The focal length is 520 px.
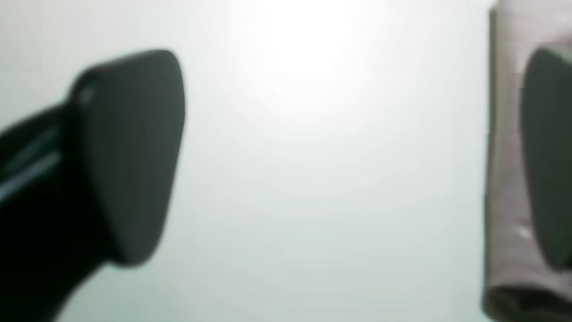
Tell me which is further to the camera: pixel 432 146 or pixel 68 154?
pixel 432 146

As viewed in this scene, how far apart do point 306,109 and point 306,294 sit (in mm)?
83

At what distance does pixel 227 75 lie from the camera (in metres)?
0.250

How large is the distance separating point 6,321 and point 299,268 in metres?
0.160

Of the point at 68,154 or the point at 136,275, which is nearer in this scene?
the point at 68,154

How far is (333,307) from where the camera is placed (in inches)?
8.63

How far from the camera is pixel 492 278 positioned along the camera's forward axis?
217 millimetres

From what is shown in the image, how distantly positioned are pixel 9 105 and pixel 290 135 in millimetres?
122

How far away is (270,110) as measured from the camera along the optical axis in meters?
0.245

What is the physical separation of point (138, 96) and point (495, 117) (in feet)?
0.651

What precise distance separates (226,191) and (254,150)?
22mm

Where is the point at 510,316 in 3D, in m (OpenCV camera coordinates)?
(0.096, 0.067, 0.217)

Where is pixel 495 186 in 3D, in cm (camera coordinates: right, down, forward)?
(9.6, 1.2, 22.8)

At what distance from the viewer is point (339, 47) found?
25.5 cm

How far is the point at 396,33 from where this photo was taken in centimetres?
25.8

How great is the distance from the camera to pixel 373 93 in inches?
9.77

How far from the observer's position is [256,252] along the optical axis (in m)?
0.226

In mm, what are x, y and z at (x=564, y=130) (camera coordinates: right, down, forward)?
(44, -5, 76)

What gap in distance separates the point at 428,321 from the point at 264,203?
0.280 feet

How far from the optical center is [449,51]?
25.5cm

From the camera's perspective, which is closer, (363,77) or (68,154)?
(68,154)
